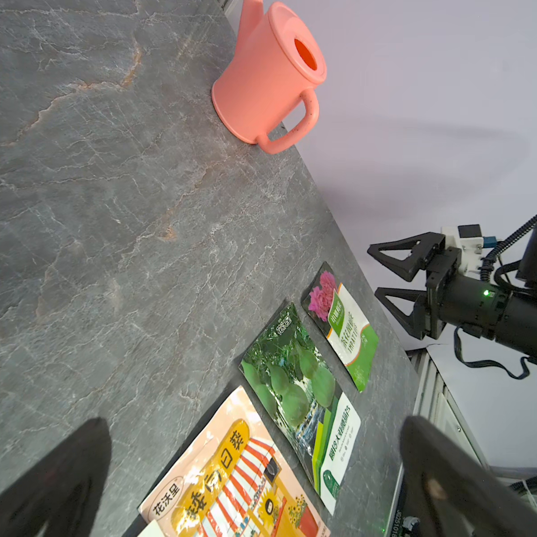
What does the arm have to do, in the gripper's frame, to bring its fingertips to the packet seen at x=229, y=489? 1.7cm left, 17.5cm down, 7.9cm forward
